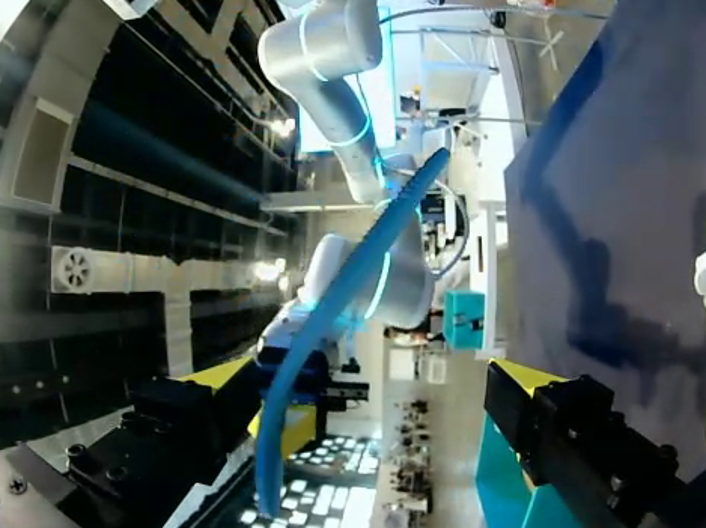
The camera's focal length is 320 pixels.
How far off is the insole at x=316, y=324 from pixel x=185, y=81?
About 5.22 metres

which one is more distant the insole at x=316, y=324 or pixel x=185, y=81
Pixel x=185, y=81

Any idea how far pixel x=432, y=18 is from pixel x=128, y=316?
About 5.43 metres

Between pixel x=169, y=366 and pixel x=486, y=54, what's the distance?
About 6.33 metres

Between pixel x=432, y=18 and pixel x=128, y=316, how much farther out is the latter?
About 1.17 metres

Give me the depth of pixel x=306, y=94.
About 0.45 metres

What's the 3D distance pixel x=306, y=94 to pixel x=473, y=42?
About 3.25 metres

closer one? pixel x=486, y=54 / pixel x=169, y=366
Pixel x=486, y=54

